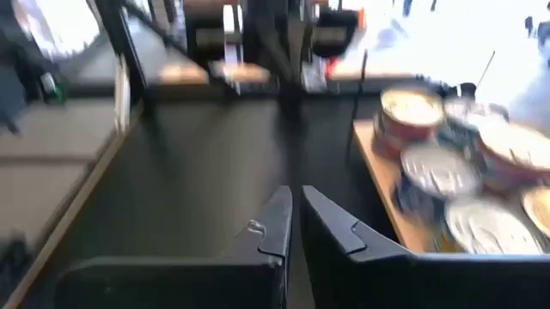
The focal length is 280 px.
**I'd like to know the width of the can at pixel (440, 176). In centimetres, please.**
The estimated width of the can at pixel (440, 176) is 10.1cm.

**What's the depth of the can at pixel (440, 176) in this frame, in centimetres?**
In this image, the depth of the can at pixel (440, 176) is roughly 32.7cm.

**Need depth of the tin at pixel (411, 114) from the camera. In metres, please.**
The camera sees the tin at pixel (411, 114) at a depth of 0.384m.

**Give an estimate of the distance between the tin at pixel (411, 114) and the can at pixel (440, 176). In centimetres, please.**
Measured in 3D, the distance from the tin at pixel (411, 114) to the can at pixel (440, 176) is 9.9cm.

